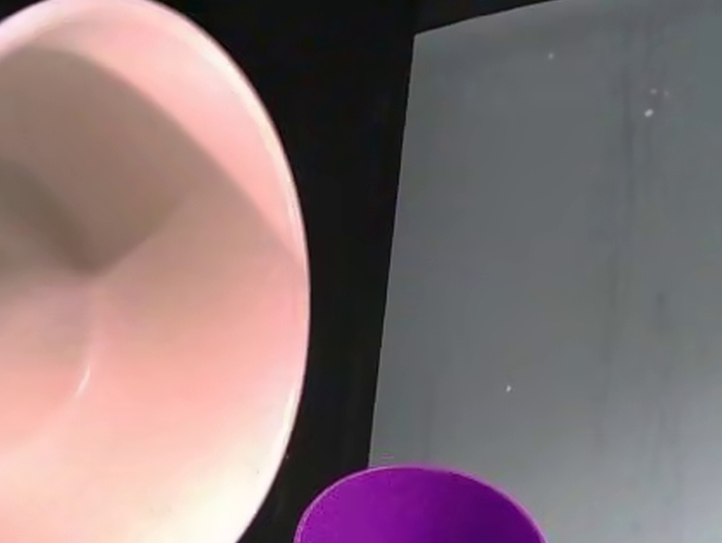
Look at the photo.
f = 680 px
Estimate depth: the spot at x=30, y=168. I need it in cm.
19.2
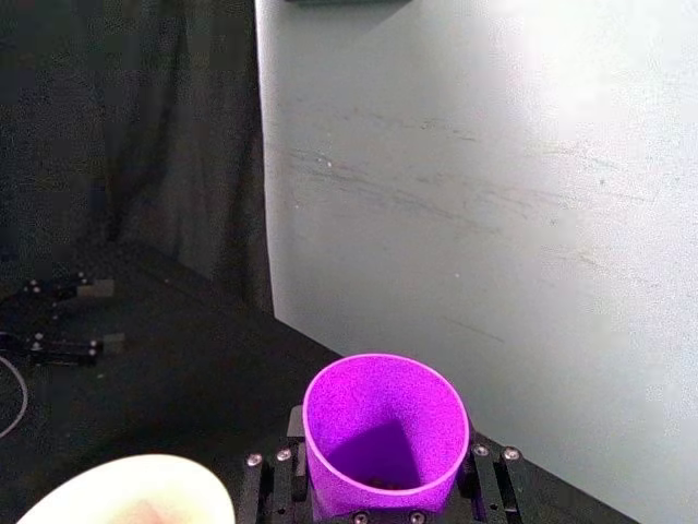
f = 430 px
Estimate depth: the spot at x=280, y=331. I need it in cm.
61.7
